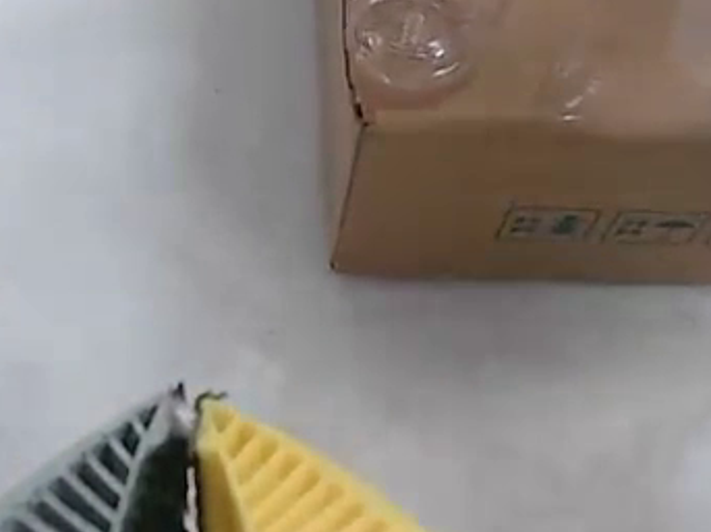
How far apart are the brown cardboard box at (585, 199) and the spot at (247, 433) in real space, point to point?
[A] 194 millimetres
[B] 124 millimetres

B

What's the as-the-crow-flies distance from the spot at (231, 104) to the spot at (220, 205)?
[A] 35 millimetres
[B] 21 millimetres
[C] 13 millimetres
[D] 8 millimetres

A

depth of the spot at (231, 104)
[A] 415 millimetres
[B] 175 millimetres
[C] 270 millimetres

C

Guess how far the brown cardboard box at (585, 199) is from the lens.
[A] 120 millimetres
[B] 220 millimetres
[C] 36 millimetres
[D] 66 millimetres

B

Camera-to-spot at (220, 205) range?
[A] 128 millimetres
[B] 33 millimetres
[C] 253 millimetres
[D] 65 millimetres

C

